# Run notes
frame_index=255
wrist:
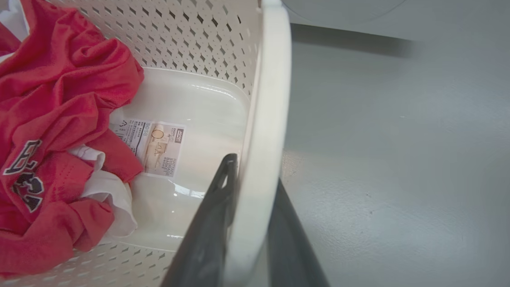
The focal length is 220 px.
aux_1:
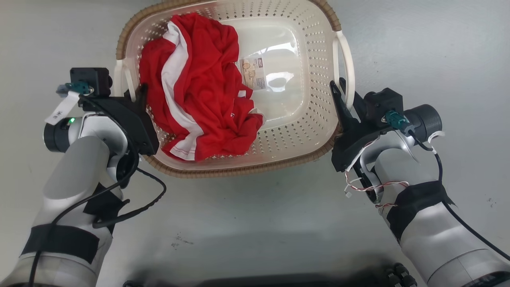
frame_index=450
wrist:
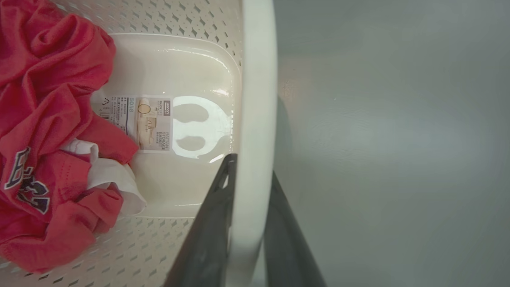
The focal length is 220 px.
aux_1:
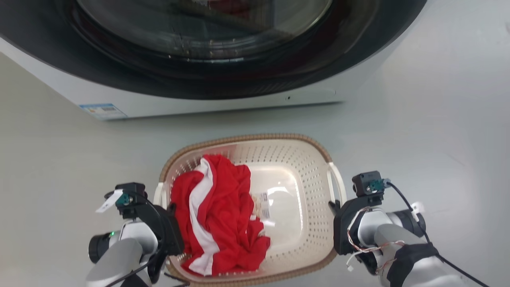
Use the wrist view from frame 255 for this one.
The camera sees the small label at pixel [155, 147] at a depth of 0.212 meters.
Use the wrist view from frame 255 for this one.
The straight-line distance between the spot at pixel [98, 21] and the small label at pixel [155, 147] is 0.120 meters.
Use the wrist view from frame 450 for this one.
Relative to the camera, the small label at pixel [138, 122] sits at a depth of 0.210 meters.
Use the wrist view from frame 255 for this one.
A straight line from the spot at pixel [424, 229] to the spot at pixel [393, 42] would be 0.186 meters long.
